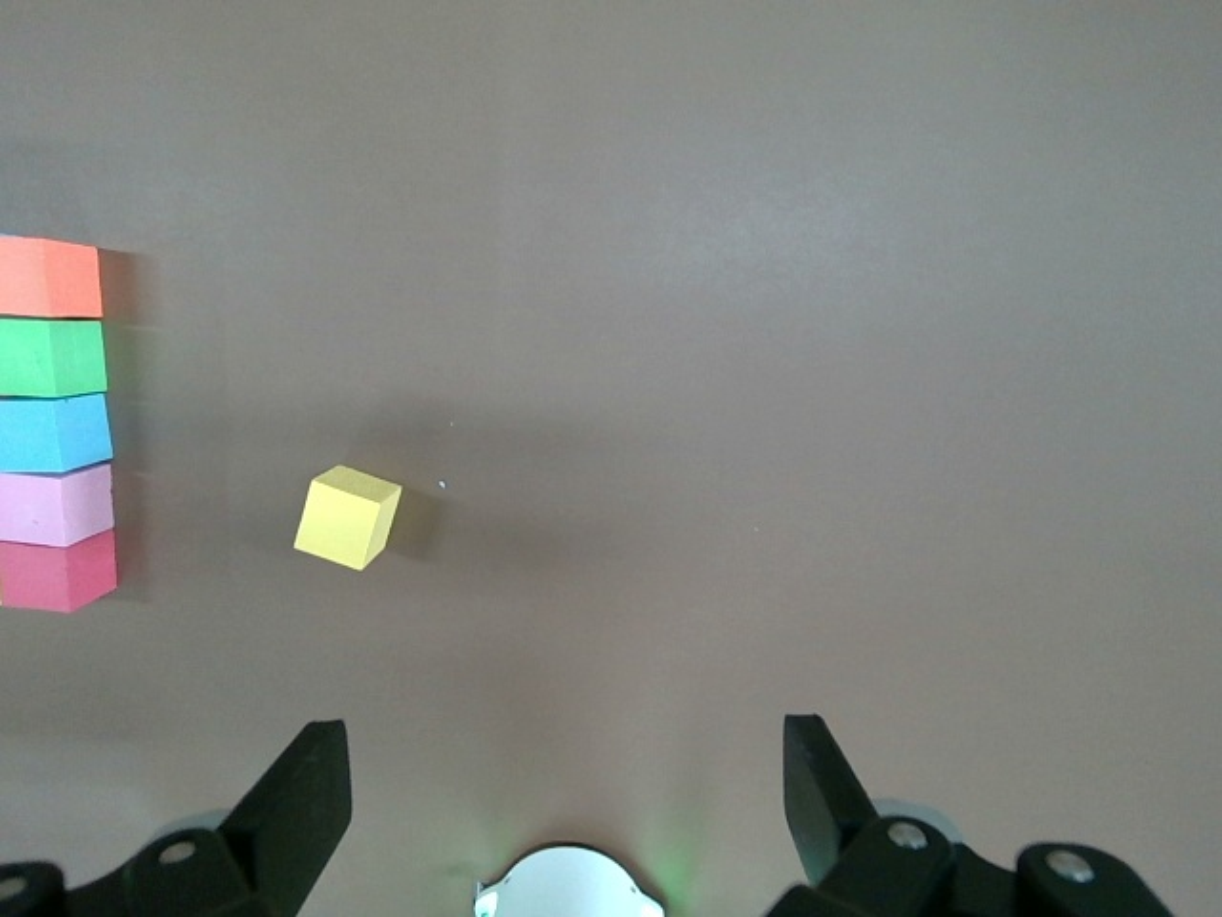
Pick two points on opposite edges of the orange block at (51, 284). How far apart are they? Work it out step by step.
Actual span ≈ 6.1 cm
Edge pixels: (51, 239), (51, 318)
Apparent span = 318 - 239 = 79 px
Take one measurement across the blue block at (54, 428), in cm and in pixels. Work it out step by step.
Actual span ≈ 6.0 cm
Edge pixels: (53, 399), (56, 472)
Apparent span = √((56 - 53)² + (472 - 399)²) = 73 px
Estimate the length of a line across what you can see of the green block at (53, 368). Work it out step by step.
Actual span ≈ 6.1 cm
Edge pixels: (53, 319), (53, 396)
Apparent span = 396 - 319 = 77 px
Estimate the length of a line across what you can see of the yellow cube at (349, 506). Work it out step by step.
Actual span ≈ 7.8 cm
Edge pixels: (334, 560), (360, 472)
Apparent span = √((360 - 334)² + (560 - 472)²) = 92 px
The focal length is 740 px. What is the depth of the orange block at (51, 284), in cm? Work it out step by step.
Distance = focal length × actual span / apparent span = 740 × 6.1 / 79 = 57.1 cm
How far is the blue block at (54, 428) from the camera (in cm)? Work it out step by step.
Distance = focal length × actual span / apparent span = 740 × 6.0 / 73 = 60.8 cm
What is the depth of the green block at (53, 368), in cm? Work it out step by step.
Distance = focal length × actual span / apparent span = 740 × 6.1 / 77 = 58.6 cm
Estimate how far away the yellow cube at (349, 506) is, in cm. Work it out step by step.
Distance = focal length × actual span / apparent span = 740 × 7.8 / 92 = 62.7 cm
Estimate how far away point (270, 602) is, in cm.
68.8
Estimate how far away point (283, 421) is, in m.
0.65
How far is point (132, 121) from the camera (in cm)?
60.4
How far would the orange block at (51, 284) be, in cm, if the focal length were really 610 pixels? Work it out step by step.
Distance = focal length × actual span / apparent span = 610 × 6.1 / 79 = 47.1 cm
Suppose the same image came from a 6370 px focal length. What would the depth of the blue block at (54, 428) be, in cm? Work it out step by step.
Distance = focal length × actual span / apparent span = 6370 × 6.0 / 73 = 523.6 cm
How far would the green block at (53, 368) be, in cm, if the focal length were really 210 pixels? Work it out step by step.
Distance = focal length × actual span / apparent span = 210 × 6.1 / 77 = 16.6 cm
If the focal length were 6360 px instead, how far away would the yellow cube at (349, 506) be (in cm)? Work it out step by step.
Distance = focal length × actual span / apparent span = 6360 × 7.8 / 92 = 539.2 cm
